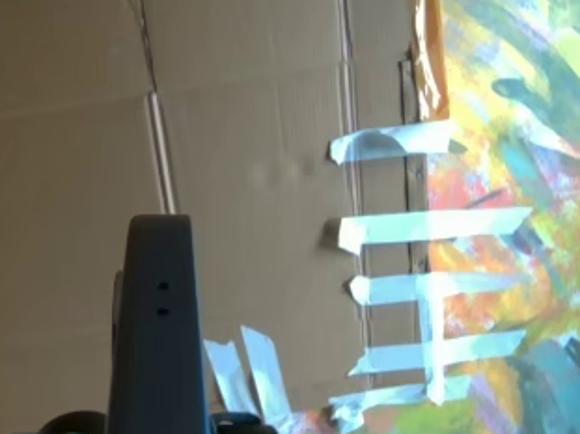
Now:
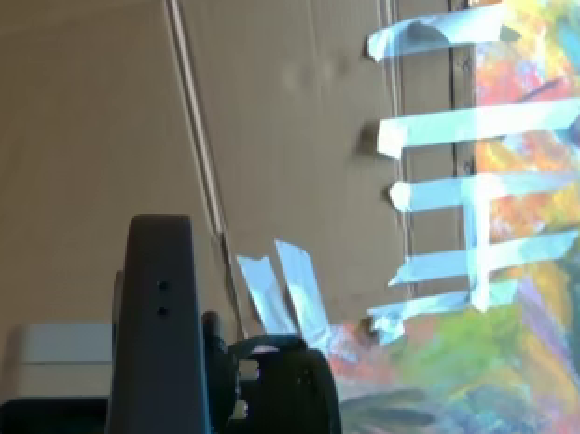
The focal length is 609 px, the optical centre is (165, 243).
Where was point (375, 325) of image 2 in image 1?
[336, 414]
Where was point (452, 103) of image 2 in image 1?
[407, 206]
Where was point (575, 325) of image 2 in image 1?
[526, 421]
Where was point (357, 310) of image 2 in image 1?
[318, 398]
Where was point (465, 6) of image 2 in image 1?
[417, 120]
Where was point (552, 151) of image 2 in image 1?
[499, 255]
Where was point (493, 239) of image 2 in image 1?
[447, 334]
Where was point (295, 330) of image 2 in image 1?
[257, 414]
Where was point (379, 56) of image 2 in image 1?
[340, 160]
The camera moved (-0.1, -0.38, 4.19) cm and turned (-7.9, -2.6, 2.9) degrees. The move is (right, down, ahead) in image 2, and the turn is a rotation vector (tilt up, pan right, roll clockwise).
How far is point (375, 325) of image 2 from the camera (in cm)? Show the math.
In image 1: (336, 414)
Lens distortion: small
Corrected for the turn = (336, 414) rotated by (7.9, 2.6, -2.9) degrees = (367, 319)
Disparity in x = 367 - 375 = -8 px, too small to triangulate
Estimated depth: about 108.6 cm
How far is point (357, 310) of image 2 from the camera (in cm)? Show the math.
In image 1: (318, 398)
Lens distortion: small
Corrected for the turn = (318, 398) rotated by (7.9, 2.6, -2.9) degrees = (349, 304)
Disparity in x = 349 - 357 = -8 px, too small to triangulate
Estimated depth: about 107.4 cm
